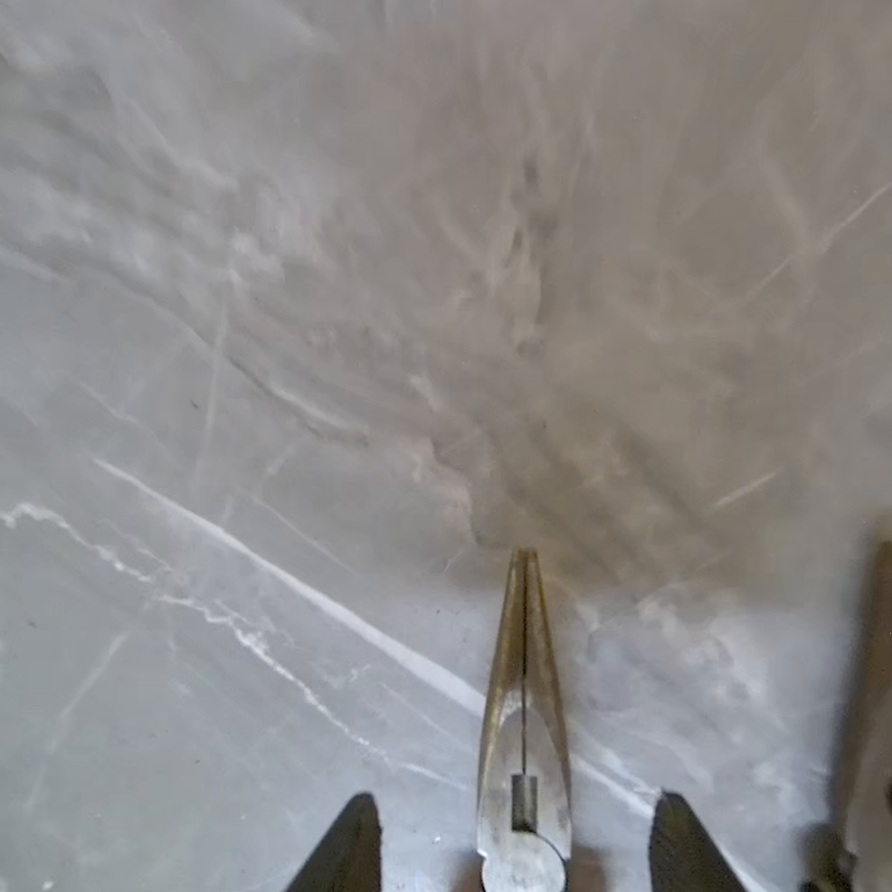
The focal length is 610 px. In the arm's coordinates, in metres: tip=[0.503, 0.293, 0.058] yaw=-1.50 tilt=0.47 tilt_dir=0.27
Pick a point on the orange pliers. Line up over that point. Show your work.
Orange pliers: pixel (521, 689)
Going straight down, the gripper lands at: (522, 747)
Offset right in the picture ~ 0.000 m
Offset up in the picture ~ 0.011 m
Picture right, in the arm's axes = (cos(yaw), sin(yaw)) = (cos(-1.50), sin(-1.50)) = (0.071, -0.997)
Picture up, in the arm's axes = (-sin(yaw), cos(yaw)) = (0.997, 0.071)
Move = offset right * picture right + offset up * picture up = 0.000 * (0.071, -0.997) + 0.011 * (0.997, 0.071) = (0.011, 0.001) m
Target = tip + move = (0.503, 0.293) + (0.011, 0.001) = (0.514, 0.294) m
Length of the move = sqrt(0.011**2 + 0.001**2) = 0.011 m
Lined up already (within 0.02 m)? 0.011 < 0.02, so yes
